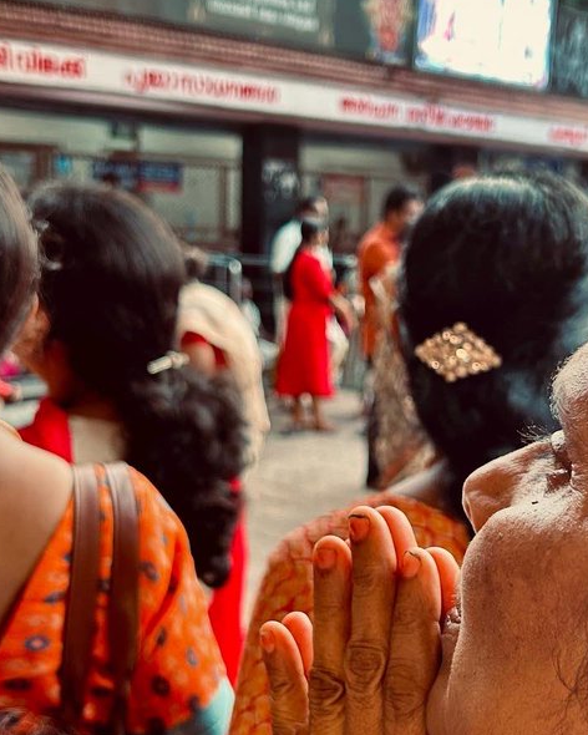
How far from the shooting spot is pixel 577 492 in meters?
0.69

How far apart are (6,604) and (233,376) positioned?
165cm

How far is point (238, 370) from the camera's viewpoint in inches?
123

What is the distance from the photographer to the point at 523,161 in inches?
642

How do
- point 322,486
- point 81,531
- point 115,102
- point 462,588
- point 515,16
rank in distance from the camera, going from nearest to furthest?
1. point 462,588
2. point 81,531
3. point 322,486
4. point 115,102
5. point 515,16

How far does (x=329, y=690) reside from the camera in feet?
2.56

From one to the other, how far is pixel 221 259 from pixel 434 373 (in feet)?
34.1

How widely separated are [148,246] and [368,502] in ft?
3.28

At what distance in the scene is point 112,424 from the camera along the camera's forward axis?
244 cm

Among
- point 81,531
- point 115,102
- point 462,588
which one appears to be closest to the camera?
point 462,588

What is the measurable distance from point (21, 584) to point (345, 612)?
32.7 inches

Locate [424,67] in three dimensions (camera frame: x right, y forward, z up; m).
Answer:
(1.67, 12.87, 3.80)

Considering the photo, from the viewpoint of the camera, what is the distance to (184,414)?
2438 mm

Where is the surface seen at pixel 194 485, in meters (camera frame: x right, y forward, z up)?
(-0.24, 2.45, -0.29)

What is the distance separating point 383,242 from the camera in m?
7.05

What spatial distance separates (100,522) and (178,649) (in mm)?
247

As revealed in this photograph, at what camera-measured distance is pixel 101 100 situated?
10.9m

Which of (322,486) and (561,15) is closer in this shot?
(322,486)

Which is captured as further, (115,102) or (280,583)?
(115,102)

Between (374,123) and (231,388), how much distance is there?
34.4 ft

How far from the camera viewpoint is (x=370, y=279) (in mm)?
7000

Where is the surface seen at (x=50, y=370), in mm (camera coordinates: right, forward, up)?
(-580, 2414, -11)

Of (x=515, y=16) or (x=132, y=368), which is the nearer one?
(x=132, y=368)
